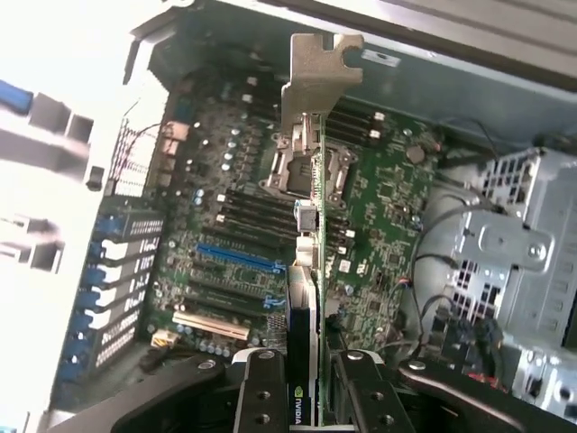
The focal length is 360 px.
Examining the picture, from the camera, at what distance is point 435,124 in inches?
15.95

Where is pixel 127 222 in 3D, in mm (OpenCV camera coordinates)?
(-135, 1, 297)

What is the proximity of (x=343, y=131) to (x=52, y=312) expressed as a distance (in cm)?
32.5

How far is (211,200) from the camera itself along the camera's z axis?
1.327 ft

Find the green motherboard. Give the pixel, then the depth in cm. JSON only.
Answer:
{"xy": [379, 189], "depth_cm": 41.0}

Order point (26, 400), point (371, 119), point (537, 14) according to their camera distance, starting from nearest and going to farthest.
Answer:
point (26, 400) → point (371, 119) → point (537, 14)

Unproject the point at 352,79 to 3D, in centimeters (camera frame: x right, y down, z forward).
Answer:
(2.1, -4.5, 11.3)

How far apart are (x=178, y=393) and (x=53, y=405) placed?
249 millimetres

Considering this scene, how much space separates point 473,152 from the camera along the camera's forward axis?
1.400 ft

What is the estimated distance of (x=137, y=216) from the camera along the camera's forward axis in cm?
31.5

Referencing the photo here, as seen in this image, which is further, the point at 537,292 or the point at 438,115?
the point at 438,115

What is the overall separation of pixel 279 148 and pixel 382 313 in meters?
0.224

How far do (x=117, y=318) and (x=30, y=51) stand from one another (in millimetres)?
340

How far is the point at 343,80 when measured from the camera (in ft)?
0.373

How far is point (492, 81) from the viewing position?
0.885 ft

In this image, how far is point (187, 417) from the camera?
0.296 feet

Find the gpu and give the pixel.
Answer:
(311, 217)

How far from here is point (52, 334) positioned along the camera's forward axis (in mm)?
254

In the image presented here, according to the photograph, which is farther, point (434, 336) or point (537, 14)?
point (537, 14)
